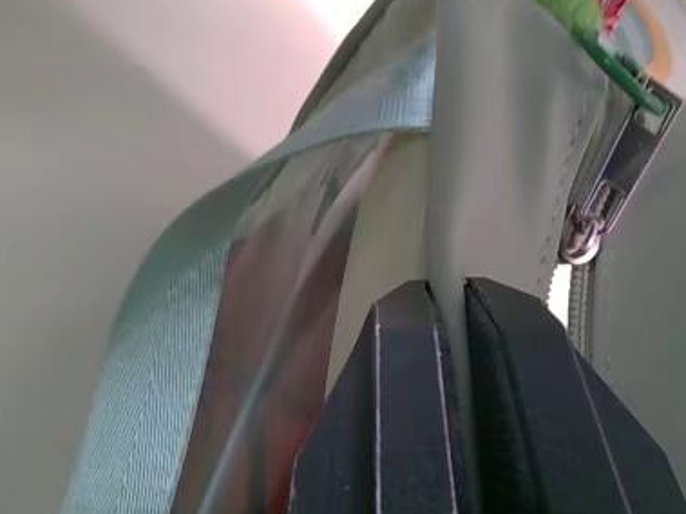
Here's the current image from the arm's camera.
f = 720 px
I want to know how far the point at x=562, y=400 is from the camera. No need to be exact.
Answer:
The depth is 7 centimetres.
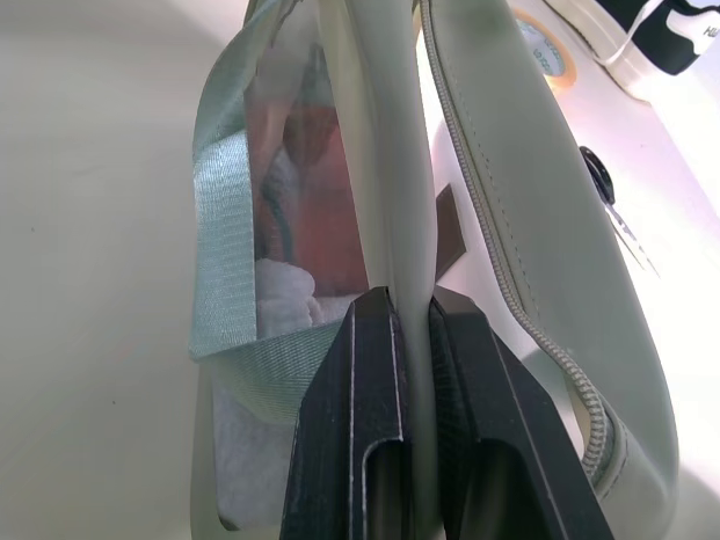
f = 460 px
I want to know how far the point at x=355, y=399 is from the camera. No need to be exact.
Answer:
The depth is 6 centimetres.
